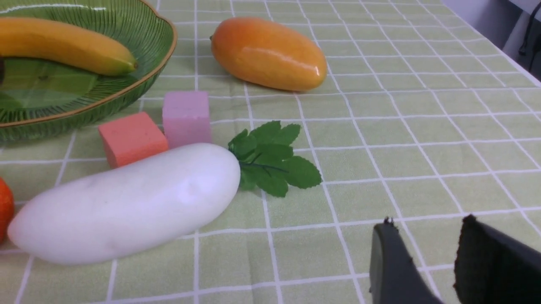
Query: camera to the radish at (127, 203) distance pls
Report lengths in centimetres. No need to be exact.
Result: 20 cm.
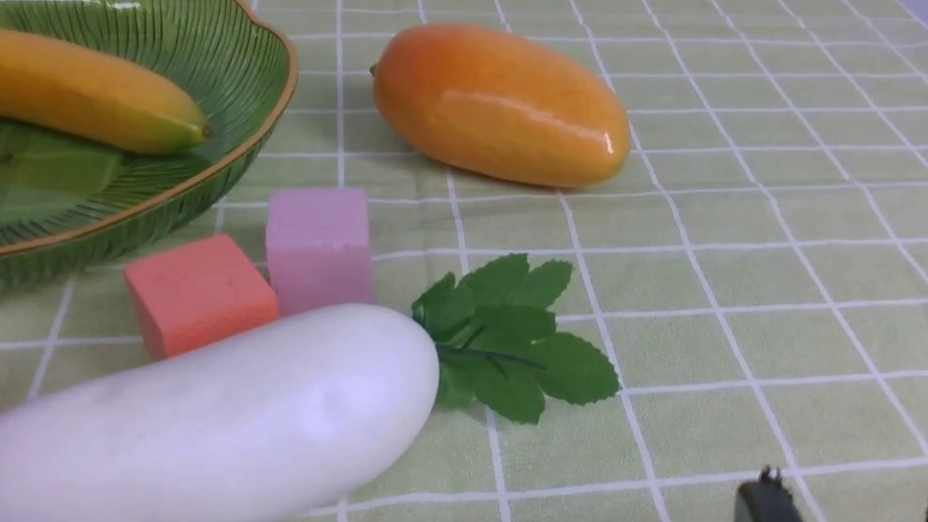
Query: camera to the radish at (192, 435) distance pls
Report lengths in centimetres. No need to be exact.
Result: 20 cm.
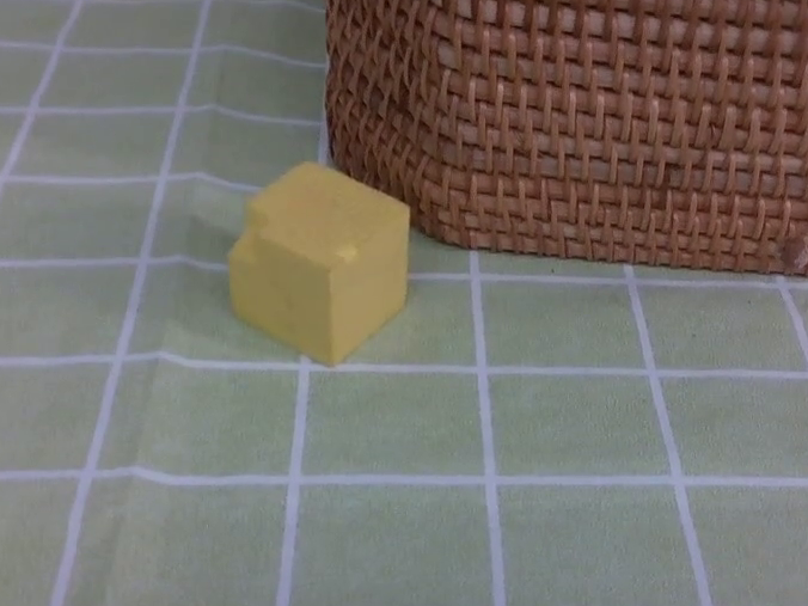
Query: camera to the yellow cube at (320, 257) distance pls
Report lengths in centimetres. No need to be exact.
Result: 27 cm.
